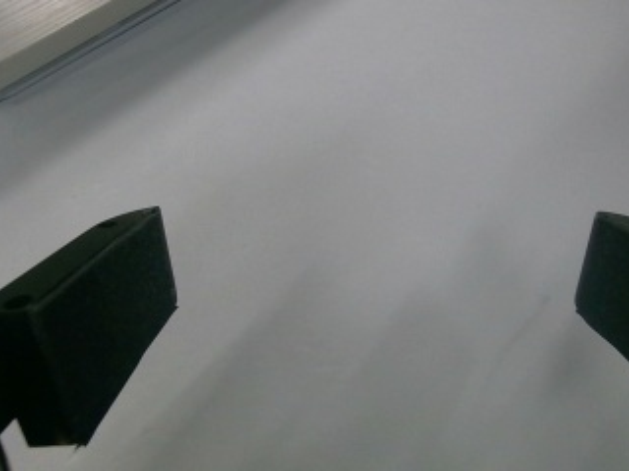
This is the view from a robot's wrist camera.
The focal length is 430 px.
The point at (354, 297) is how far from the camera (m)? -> Estimated at 0.129 m.
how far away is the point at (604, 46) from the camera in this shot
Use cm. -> Roughly 16.8 cm from the viewpoint.
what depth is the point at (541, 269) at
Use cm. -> Close to 12.7 cm.
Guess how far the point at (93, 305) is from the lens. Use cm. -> 7.1 cm from the camera.
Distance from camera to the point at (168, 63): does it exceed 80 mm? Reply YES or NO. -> YES
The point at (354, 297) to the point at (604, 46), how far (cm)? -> Approximately 15.1 cm.
